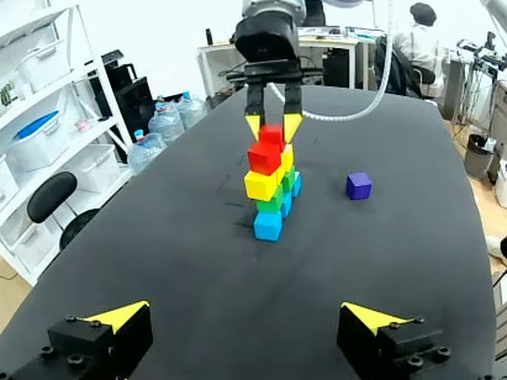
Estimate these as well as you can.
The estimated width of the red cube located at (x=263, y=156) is 4 cm.
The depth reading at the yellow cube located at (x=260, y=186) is 31 cm.
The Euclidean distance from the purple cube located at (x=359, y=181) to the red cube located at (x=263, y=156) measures 17 cm.
